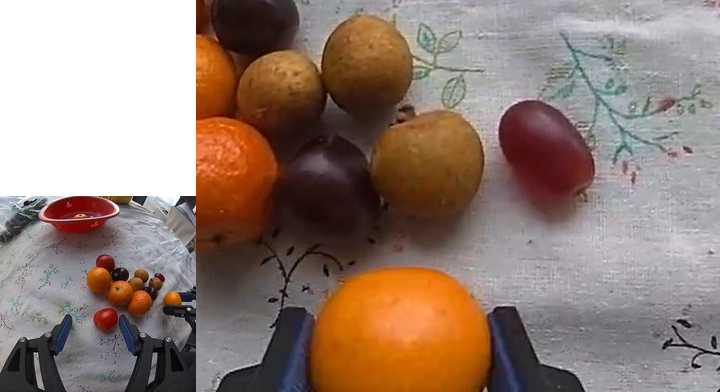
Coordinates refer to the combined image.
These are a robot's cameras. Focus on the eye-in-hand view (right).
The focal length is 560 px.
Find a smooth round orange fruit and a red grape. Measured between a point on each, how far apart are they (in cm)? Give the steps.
Smooth round orange fruit: pixel (399, 357), depth ~ 9.9 cm
Red grape: pixel (545, 146), depth ~ 13.0 cm
Offset in the image plane ~ 5.4 cm
Depth offset = 13.0 - 9.9 = 3.1 cm
Distance = sqrt(offset in the image plane**2 + depth offset**2) = sqrt(5.4**2 + 3.1**2) = 6.2 cm
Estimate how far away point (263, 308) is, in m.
0.158
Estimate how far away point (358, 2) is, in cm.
16.6
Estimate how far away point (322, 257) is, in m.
0.154
